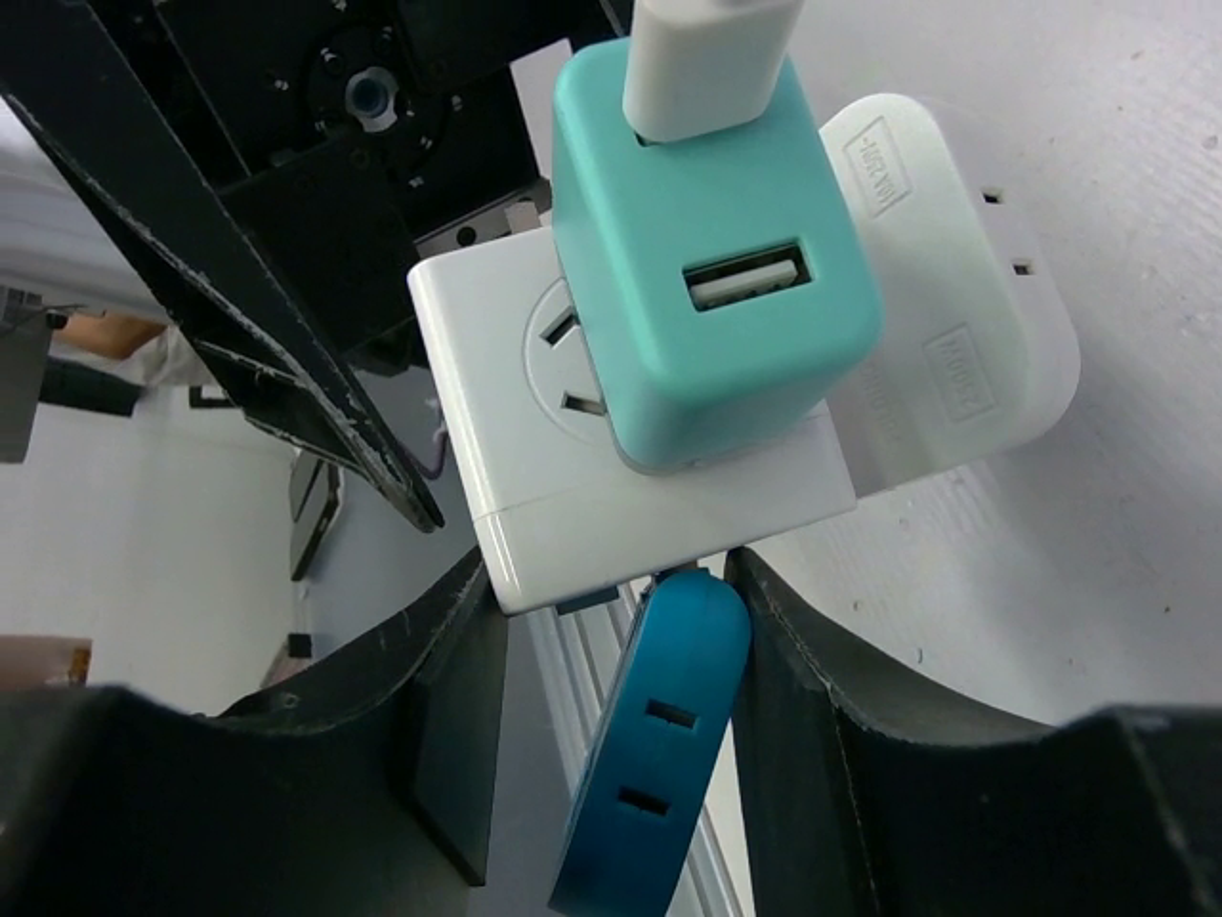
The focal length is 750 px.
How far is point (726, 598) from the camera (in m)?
0.114
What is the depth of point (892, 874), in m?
0.062
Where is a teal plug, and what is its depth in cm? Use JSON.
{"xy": [728, 304], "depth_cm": 7.7}
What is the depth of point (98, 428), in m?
2.443
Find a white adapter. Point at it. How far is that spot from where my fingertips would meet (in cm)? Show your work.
Where the fingertips would meet: pixel (619, 561), depth ≈ 14.9 cm
White adapter: pixel (974, 367), depth ≈ 14.5 cm
Ahead = object depth - fingertip depth = 14.5 - 14.9 = -0.4 cm
Right of the fingertips ≈ 6.9 cm
Down from the fingertips ≈ -3.8 cm
Total distance = √(ahead² + right² + down²) = √((-0.4)² + 6.9² + (-3.8)²) = 7.9 cm
